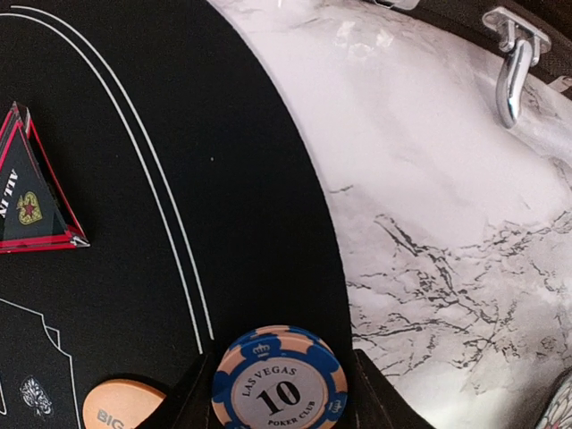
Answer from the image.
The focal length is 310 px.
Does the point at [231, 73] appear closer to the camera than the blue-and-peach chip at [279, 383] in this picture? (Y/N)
N
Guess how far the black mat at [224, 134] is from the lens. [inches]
3.9 in.
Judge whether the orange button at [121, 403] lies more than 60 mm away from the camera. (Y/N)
Y
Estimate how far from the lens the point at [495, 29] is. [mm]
Around 89 mm.
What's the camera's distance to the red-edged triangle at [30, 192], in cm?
I'd estimate 8.9 cm.
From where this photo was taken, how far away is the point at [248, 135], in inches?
Looks like 3.9 in.
